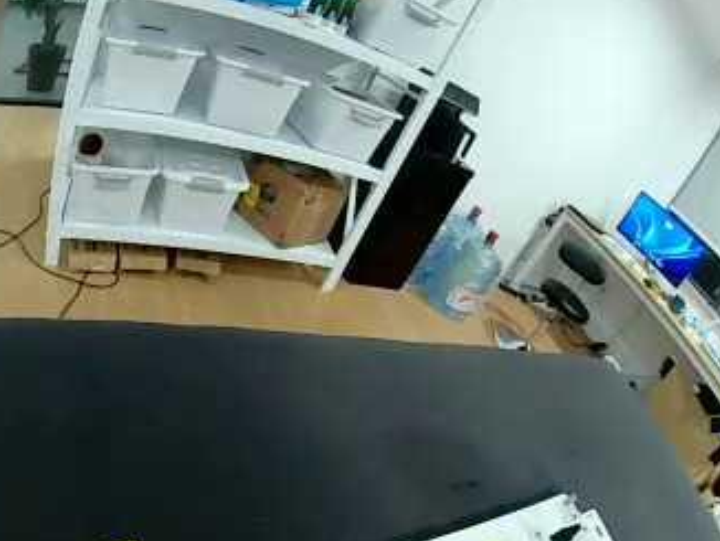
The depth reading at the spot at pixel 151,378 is 0.31 metres.
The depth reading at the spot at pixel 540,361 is 0.68 metres.
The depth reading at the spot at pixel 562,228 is 2.79 metres.
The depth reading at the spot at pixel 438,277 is 2.18 metres.
